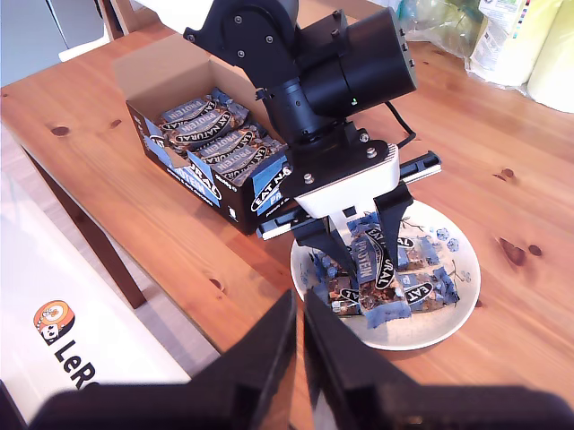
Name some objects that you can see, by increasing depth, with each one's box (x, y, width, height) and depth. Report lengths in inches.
1. white plate: [291, 201, 190, 149], 17.3 in
2. black cardboard box: [115, 34, 172, 200], 22.2 in
3. paper towel roll: [470, 0, 92, 86], 25.3 in
4. clear plastic bag: [399, 0, 84, 58], 28.7 in

